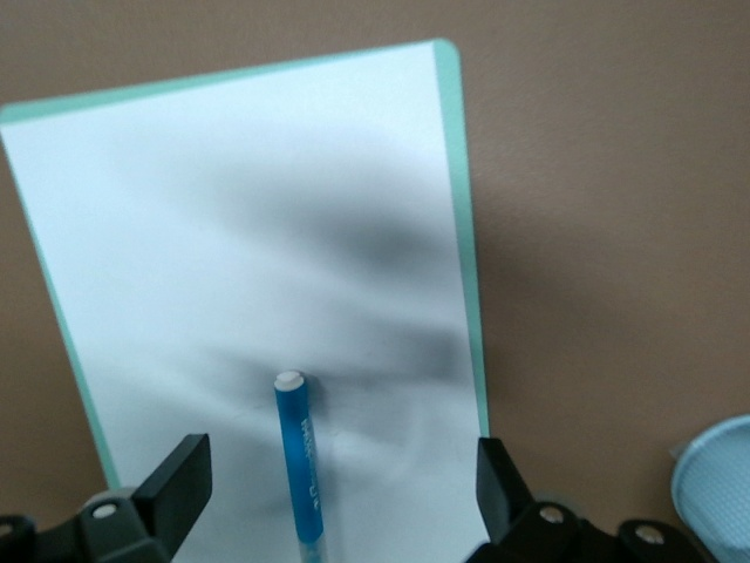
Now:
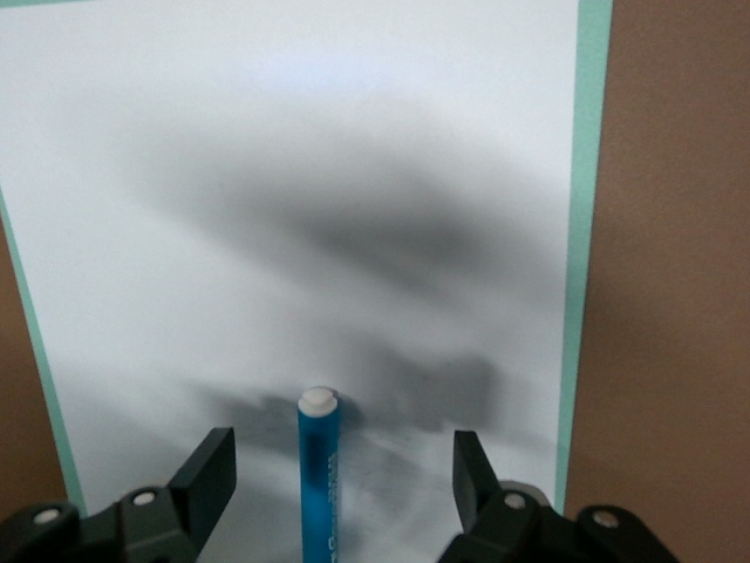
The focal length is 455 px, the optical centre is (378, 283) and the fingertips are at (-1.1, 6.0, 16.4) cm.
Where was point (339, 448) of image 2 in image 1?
[310, 413]
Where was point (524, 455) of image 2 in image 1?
[451, 402]
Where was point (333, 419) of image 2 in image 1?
[302, 392]
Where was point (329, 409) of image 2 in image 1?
[297, 385]
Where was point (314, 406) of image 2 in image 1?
[285, 383]
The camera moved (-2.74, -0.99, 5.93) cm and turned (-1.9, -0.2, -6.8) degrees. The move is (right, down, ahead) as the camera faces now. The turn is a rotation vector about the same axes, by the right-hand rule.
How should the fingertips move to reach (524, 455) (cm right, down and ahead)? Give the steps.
In image 1: (451, 402)
Lens distortion: small
With the camera's turn undone = (451, 402) rotated by (1.9, 0.2, 6.8) degrees = (438, 394)
Shift in x = 438 - 524 = -86 px
Pixels from centre = 438 - 378 = 60 px
Depth = (focal length × move right - pixels from centre × move ahead) / shift = (455 × (-2.74) - 60 × 5.93) / (-86) = (-1246.7 - 355.8) / (-86) = -1602.5 / (-86) = 18.6 cm
Right of the camera = (x - centre x) × depth / focal length = (524 - 378) × 18.6 / 455 = 6.0 cm
Down from the camera = (y - centre y) × depth / focal length = (455 - 283) × 18.6 / 455 = 7.0 cm
From the fingertips = (right, down, depth) - fingertips = (6.0, 7.0, 18.6) - (-1.1, 6.0, 16.4) = (7.1, 1.0, 2.2) cm
Between the fingers? no
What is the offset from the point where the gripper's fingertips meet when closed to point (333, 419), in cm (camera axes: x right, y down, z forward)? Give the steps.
In image 1: (302, 392)
Lens distortion: small
With the camera's turn undone = (302, 392) rotated by (1.9, 0.2, 6.8) degrees = (293, 367)
Shift in y = 367 - 419 = -52 px
Pixels from centre = 367 - 283 = 84 px
Depth = (focal length × move down - pixels from centre × move ahead) / shift = (455 × (-0.99) - 84 × 5.93) / (-52) = (-450.45 - 498.12) / (-52) = -948.57 / (-52) = 18.2 cm
Right of the camera = (x - centre x) × depth / focal length = (333 - 378) × 18.2 / 455 = -1.8 cm
Down from the camera = (y - centre y) × depth / focal length = (419 - 283) × 18.2 / 455 = 5.4 cm
From the fingertips = (right, down, depth) - fingertips = (-1.8, 5.4, 18.2) - (-1.1, 6.0, 16.4) = (-0.7, -0.6, 1.8) cm
Between the fingers? no
